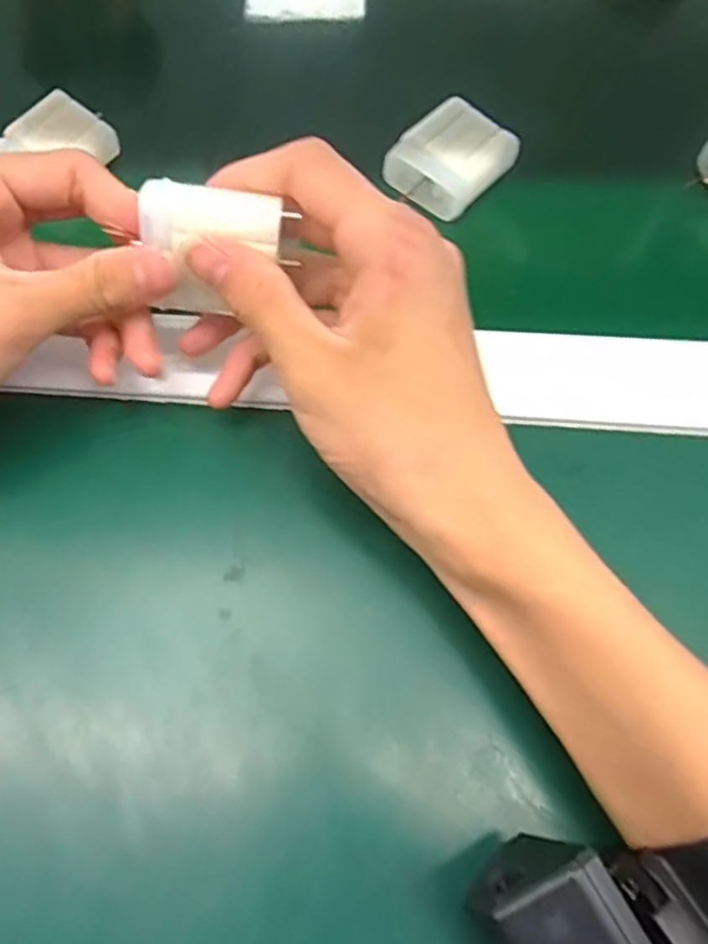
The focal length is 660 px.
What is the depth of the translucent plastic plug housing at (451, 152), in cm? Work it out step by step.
Endpoints: (407, 200), (489, 118)
True size ~ 5.3 cm
Size in pixels = sqrt((489 - 407)**2 + (200 - 118)**2) = 116 px
Distance from the camera = focal length * true size / size in pixels = 660 * 5.3 / 116 = 30.2 cm
